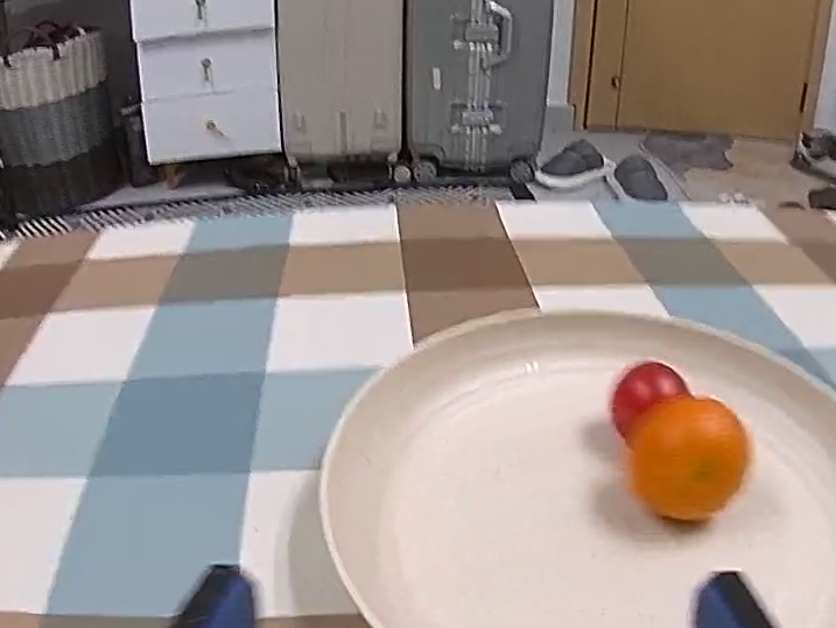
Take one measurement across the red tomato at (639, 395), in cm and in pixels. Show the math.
True size ≈ 3.2 cm
Edge pixels: (610, 417), (673, 370)
Size in pixels = √((673 − 610)² + (417 − 370)²) = 79 px
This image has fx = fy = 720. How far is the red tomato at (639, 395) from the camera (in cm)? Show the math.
Distance = focal length × true size ÷ size in pixels = 720 × 3.2 ÷ 79 = 29.2 cm
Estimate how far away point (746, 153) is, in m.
2.420
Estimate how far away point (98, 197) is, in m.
1.814
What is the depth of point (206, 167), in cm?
188.7
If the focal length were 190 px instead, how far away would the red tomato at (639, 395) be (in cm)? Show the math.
Distance = focal length × true size ÷ size in pixels = 190 × 3.2 ÷ 79 = 7.7 cm
